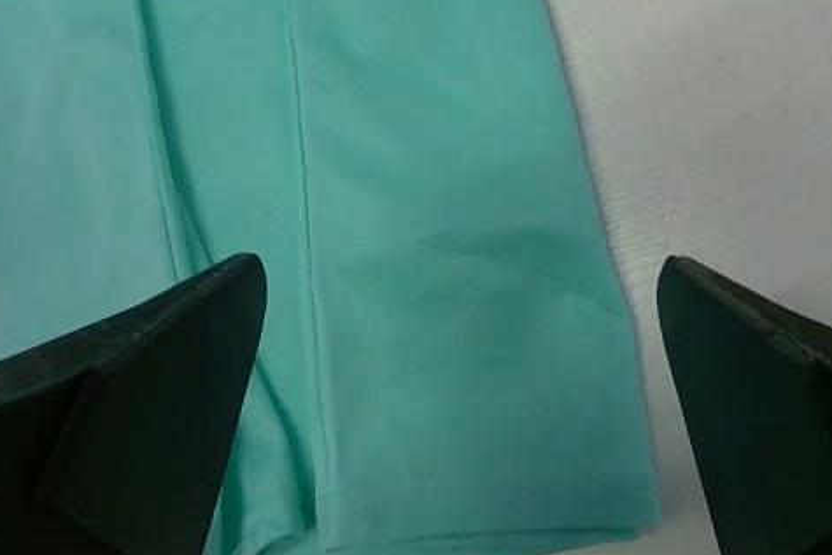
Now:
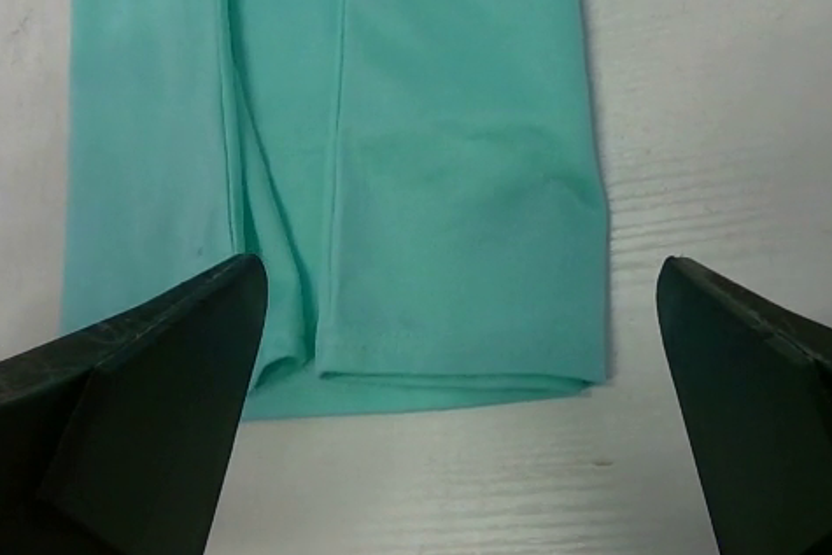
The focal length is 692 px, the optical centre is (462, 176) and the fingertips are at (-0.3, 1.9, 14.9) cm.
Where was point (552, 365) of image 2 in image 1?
[597, 508]
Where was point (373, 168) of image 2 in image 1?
[359, 296]
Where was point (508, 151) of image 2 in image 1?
[513, 262]
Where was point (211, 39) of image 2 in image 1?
[145, 159]
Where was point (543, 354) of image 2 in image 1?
[585, 496]
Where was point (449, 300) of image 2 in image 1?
[467, 442]
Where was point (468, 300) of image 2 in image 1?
[489, 440]
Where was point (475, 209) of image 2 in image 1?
[483, 332]
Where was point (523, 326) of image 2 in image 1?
[558, 466]
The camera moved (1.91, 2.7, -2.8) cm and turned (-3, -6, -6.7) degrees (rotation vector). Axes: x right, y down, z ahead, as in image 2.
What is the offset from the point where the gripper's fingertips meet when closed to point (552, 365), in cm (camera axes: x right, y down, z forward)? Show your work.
In image 1: (597, 508)
Lens distortion: small
Corrected for the turn = (597, 508) rotated by (3, 6, 6.7) degrees = (632, 489)
Disparity in y = 489 - 365 = 124 px
Pixels from centre = 489 - 176 = 313 px
Depth = (focal length * move down - pixels from centre * move ahead) / disparity = (692 * 2.7 - 313 * (-2.8)) / 124 = (1868.4 - (-876.4)) / 124 = 2744.8 / 124 = 22.1 cm
Right of the camera = (x - centre x) * depth / focal length = (552 - 462) * 22.1 / 692 = 2.9 cm
Down from the camera = (y - centre y) * depth / focal length = (365 - 176) * 22.1 / 692 = 6.0 cm
From the fingertips = (right, down, depth) - fingertips = (2.9, 6.0, 22.1) - (-0.3, 1.9, 14.9) = (3.2, 4.1, 7.2) cm
Between the fingers? no
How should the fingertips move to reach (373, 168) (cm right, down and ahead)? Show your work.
In image 1: (359, 296)
Lens distortion: small
Corrected for the turn = (359, 296) rotated by (3, 6, 6.7) degrees = (422, 250)
Disparity in y = 250 - 168 = 82 px
Pixels from centre = 250 - 176 = 74 px
Depth = (focal length * move down - pixels from centre * move ahead) / disparity = (692 * 2.7 - 74 * (-2.8)) / 82 = (1868.4 - (-207.2)) / 82 = 2075.6 / 82 = 25.3 cm
Right of the camera = (x - centre x) * depth / focal length = (373 - 462) * 25.3 / 692 = -3.3 cm
Down from the camera = (y - centre y) * depth / focal length = (168 - 176) * 25.3 / 692 = -0.3 cm
From the fingertips = (right, down, depth) - fingertips = (-3.3, -0.3, 25.3) - (-0.3, 1.9, 14.9) = (-3.0, -2.2, 10.4) cm
Between the fingers? no
